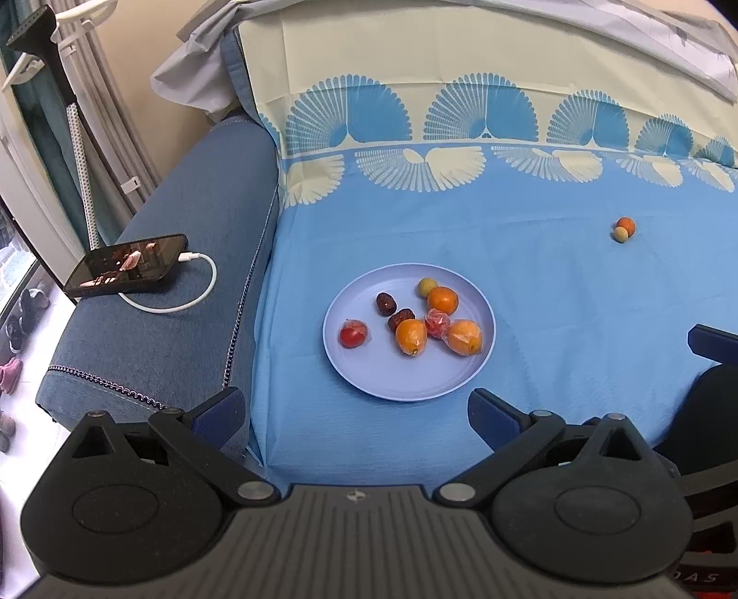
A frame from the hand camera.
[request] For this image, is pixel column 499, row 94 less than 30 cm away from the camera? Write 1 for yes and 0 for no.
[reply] 0
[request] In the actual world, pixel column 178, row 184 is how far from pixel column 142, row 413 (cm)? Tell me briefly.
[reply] Measured in 3D, the distance from pixel column 178, row 184 to pixel column 142, row 413 is 37.1 cm.
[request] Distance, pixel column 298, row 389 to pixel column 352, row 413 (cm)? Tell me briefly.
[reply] Pixel column 298, row 389 and pixel column 352, row 413 are 6.8 cm apart.
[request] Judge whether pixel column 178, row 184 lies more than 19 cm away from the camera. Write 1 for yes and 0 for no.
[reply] 1
